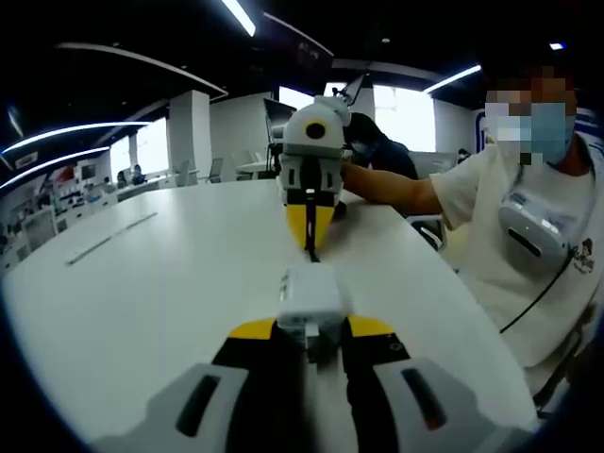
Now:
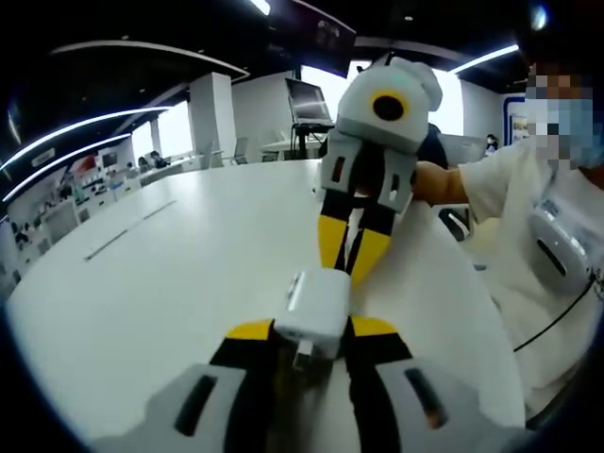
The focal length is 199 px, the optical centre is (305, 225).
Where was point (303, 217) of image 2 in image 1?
[282, 228]
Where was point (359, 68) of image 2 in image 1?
[334, 89]
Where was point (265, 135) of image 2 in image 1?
[241, 156]
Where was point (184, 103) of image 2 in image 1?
[163, 119]
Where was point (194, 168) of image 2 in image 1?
[170, 186]
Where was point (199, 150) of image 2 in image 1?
[175, 169]
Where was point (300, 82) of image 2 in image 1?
[278, 103]
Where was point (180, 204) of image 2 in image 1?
[162, 217]
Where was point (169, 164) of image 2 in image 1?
[146, 181]
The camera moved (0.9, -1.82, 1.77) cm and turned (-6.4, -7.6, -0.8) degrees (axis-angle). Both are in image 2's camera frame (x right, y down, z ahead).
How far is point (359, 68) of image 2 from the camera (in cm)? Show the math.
In image 1: (334, 89)
Lens distortion: too large to triangulate
Depth by eye ≈ 124.1 cm
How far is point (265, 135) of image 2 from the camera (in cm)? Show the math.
In image 1: (241, 156)
Lens distortion: too large to triangulate
Depth by eye ≈ 280.2 cm
